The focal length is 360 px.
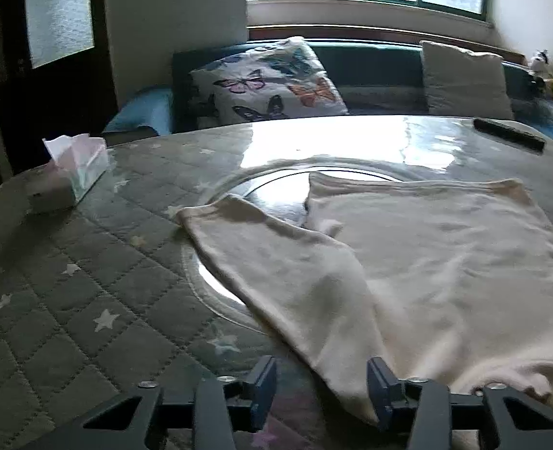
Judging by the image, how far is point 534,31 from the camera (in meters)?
1.915

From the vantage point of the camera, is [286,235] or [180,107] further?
[180,107]

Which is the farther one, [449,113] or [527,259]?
[449,113]

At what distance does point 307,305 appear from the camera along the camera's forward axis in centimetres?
26.2

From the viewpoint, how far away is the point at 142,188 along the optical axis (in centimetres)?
45.2

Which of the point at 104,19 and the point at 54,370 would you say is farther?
the point at 104,19

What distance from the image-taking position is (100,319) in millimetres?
262

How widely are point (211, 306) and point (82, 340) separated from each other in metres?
0.111

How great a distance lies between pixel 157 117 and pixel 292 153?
39.64 inches

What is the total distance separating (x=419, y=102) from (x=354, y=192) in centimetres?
185.4

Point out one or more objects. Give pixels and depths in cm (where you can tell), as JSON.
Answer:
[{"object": "black remote", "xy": [508, 133], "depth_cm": 60.7}, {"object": "tissue box", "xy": [71, 169], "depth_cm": 41.8}, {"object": "quilted table", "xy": [53, 286], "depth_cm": 30.0}, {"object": "round glass turntable", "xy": [271, 184]}]

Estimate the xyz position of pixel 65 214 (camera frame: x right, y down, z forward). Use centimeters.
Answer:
(-27.9, -2.4, 41.6)

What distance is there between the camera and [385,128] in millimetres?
603

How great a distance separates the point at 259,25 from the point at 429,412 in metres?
2.662

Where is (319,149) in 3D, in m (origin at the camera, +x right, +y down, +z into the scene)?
(0.062, -0.113, 0.523)

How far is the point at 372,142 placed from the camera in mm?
545

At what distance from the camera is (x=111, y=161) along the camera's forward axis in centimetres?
54.9

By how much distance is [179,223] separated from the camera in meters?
0.373
